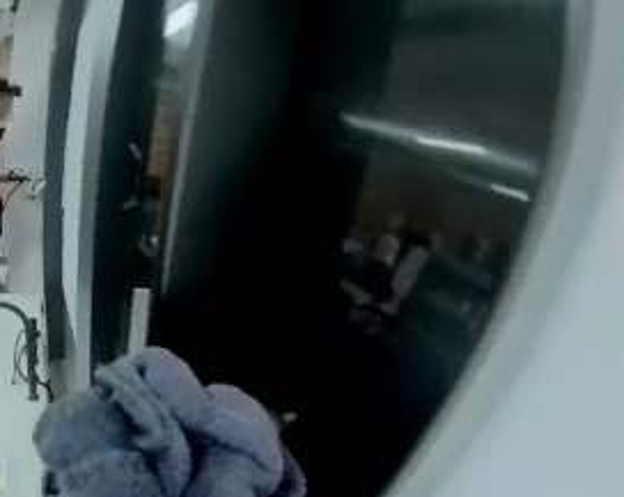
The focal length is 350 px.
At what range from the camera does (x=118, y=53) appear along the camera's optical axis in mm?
119

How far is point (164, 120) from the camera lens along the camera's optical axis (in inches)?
4.55

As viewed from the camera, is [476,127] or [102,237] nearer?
[476,127]

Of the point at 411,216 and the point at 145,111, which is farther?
the point at 145,111

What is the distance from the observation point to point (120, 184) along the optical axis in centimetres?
12.9

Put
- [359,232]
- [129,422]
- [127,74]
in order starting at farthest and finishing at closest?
1. [127,74]
2. [359,232]
3. [129,422]

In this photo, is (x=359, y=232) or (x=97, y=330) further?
(x=97, y=330)

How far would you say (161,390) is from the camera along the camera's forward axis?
81 millimetres

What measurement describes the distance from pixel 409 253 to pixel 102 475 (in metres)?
0.09

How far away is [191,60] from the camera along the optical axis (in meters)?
0.10

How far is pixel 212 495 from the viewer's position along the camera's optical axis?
0.230 ft

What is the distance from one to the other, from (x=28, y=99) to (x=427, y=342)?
2.79 m

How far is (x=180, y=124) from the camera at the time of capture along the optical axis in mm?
105

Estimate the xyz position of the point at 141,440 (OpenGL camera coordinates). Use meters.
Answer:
(-0.040, -0.047, -0.069)

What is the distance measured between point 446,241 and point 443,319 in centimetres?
1.8

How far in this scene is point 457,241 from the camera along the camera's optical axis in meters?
0.09

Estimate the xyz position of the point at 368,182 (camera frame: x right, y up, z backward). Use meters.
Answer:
(0.015, 0.017, -0.098)

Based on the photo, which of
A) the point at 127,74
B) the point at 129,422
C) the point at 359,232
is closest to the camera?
the point at 129,422

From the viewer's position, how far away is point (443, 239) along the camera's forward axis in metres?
0.09

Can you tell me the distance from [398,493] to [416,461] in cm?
1.3

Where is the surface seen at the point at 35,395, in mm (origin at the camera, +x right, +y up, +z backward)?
(-818, -425, -756)

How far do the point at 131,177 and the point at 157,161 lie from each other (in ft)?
0.06

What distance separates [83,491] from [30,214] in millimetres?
2664
